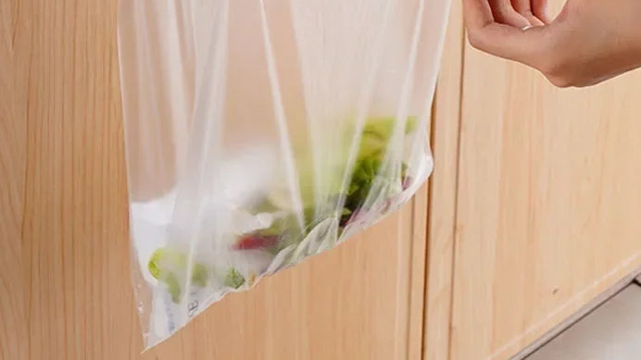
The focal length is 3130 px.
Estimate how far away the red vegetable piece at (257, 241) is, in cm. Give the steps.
Endpoints: (235, 243), (278, 239)
Real size ~ 2.2 cm
Size in the image = sqrt((278 - 235)**2 + (243 - 239)**2) = 43 px
Distance = focal length * real size / size in the image = 3130 * 2.2 / 43 = 160.1 cm
